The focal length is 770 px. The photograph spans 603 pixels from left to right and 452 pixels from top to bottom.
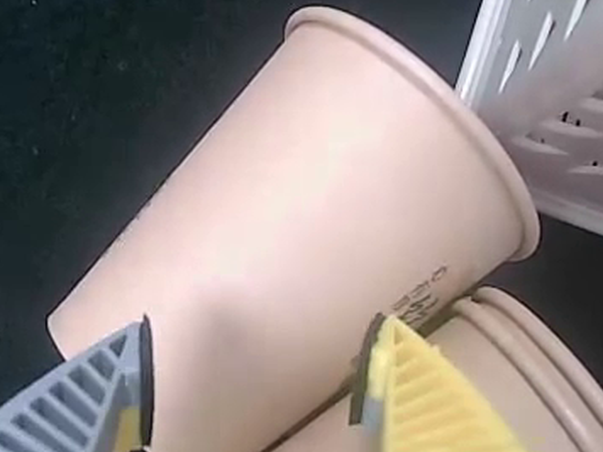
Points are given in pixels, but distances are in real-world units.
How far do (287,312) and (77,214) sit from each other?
0.261 feet

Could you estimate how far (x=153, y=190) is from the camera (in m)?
0.206

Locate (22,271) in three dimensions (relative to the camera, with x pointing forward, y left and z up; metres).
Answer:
(0.196, 0.073, -0.012)

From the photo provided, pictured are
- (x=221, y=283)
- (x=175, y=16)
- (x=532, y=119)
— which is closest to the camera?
(x=221, y=283)

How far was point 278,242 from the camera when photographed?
149 millimetres

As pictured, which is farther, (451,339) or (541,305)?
(541,305)

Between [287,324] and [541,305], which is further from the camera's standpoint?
[541,305]

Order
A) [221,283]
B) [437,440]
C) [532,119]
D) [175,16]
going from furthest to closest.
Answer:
[175,16] > [532,119] > [221,283] > [437,440]

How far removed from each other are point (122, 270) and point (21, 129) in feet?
0.222

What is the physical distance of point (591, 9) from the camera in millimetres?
162

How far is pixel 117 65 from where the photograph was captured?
210 millimetres

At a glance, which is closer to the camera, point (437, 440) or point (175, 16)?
point (437, 440)

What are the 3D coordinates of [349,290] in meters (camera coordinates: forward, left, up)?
(0.151, -0.009, -0.013)

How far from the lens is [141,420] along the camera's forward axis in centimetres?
11.6

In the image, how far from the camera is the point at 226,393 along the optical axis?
0.151 metres

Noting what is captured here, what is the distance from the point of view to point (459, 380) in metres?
0.115

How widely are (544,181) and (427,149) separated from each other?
0.236 ft

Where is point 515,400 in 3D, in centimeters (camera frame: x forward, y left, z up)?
(13.8, -3.7, -3.0)

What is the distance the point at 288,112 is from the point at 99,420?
78 millimetres

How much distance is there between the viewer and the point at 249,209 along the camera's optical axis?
15.1 cm

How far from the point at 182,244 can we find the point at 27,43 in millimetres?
91

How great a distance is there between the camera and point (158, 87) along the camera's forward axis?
21.1cm

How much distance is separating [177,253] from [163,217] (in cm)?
1.1
